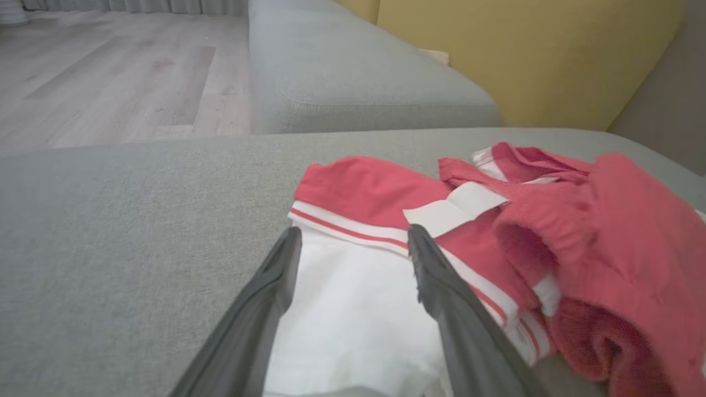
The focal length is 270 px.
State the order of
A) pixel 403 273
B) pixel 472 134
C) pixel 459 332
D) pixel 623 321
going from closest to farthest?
pixel 459 332 < pixel 623 321 < pixel 403 273 < pixel 472 134

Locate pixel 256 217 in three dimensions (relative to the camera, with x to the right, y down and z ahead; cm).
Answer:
(-7.5, 0.5, 20.8)

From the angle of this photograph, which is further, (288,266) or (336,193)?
(336,193)

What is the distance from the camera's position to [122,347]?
134 mm

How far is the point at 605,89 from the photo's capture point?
601 mm

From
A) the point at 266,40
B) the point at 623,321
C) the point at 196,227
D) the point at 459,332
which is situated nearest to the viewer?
the point at 459,332

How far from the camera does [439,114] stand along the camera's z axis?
23.24 inches

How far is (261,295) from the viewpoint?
2.95 inches

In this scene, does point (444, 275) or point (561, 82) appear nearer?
point (444, 275)

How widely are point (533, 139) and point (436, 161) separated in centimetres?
21.4

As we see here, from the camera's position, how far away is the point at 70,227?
0.614ft

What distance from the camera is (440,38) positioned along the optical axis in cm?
90.8

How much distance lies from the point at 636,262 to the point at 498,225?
62mm

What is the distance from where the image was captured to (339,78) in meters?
0.556

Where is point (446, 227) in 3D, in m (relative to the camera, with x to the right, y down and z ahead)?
(0.054, 0.010, 0.157)

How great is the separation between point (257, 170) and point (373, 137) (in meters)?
0.156

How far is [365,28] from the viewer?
0.996 meters

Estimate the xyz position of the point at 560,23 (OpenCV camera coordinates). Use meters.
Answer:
(0.440, -0.400, 0.548)

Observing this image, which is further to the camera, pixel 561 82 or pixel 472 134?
pixel 561 82

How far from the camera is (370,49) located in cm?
72.6

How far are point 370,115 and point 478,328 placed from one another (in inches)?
20.68

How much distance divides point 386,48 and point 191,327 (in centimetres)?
83.6

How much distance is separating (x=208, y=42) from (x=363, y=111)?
6.738 ft
